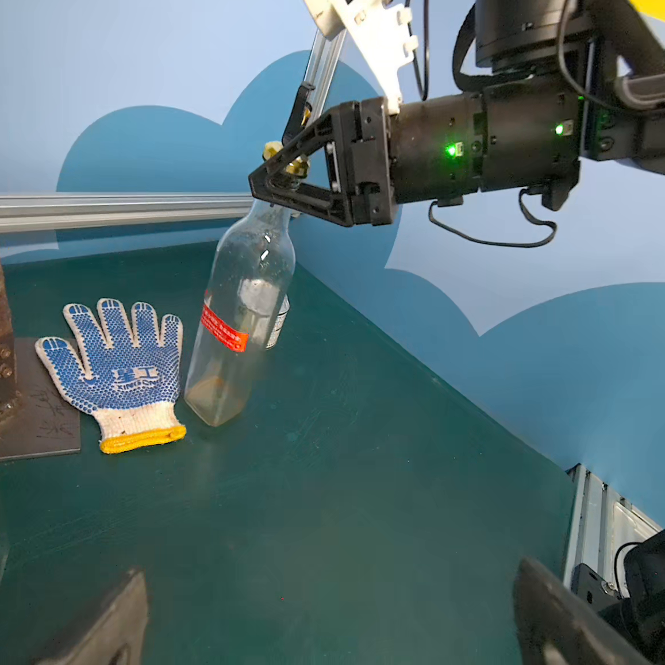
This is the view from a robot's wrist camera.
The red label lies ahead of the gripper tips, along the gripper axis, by 25.3 cm.
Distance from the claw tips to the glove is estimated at 35.8 cm.
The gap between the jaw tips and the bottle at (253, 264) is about 26.0 cm.
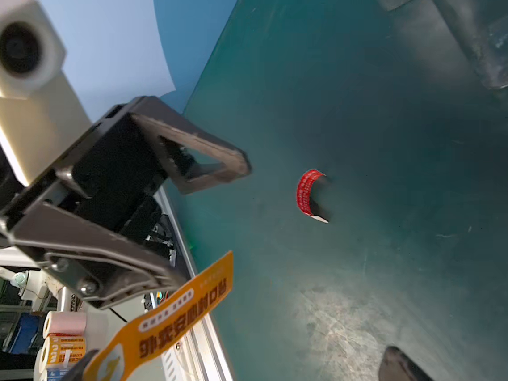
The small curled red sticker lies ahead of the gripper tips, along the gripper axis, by 23.0 cm.
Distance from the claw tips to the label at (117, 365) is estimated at 3.7 cm.
